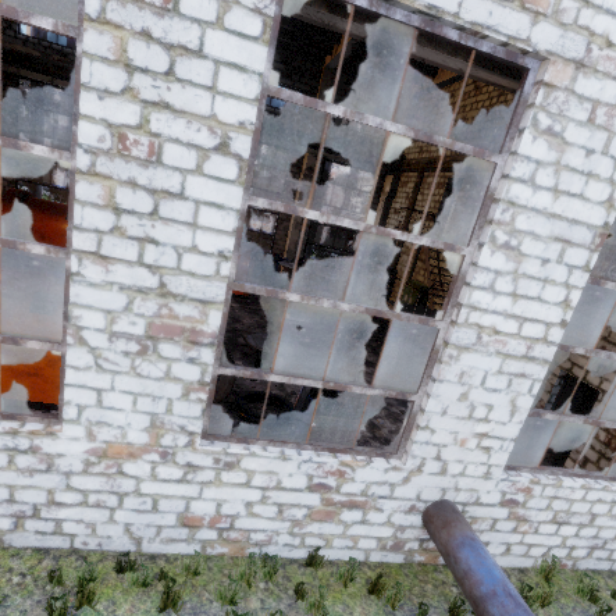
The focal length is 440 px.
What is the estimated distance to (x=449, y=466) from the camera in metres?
6.31

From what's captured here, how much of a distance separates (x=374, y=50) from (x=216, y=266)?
17.6 metres

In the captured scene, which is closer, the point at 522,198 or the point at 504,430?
the point at 522,198

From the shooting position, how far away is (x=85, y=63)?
4.28m

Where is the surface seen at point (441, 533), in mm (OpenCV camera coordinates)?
(1881, 3187, 5964)

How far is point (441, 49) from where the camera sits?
5571mm

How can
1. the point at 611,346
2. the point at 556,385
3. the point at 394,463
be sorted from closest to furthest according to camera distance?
1. the point at 394,463
2. the point at 611,346
3. the point at 556,385

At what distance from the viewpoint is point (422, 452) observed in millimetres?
6154

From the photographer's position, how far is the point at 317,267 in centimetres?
2412

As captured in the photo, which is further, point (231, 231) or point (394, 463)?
point (394, 463)

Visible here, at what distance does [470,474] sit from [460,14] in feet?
18.7

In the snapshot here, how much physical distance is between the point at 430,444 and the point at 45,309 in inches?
264

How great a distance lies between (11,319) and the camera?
7.51 m

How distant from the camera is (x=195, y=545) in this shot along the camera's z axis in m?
5.90

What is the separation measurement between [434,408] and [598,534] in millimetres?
4357

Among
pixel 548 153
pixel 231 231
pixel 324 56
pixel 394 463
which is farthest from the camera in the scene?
pixel 324 56

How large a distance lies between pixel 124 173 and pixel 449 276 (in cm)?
1243

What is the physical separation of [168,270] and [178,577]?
401 centimetres

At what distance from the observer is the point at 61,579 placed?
4.98 m

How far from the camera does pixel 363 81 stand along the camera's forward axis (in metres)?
22.1

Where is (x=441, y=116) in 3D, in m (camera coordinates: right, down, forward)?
(5.56, -7.86, 19.59)

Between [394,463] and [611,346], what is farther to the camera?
[611,346]

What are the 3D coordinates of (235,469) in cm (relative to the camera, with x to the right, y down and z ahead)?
(-96, 215, 568)
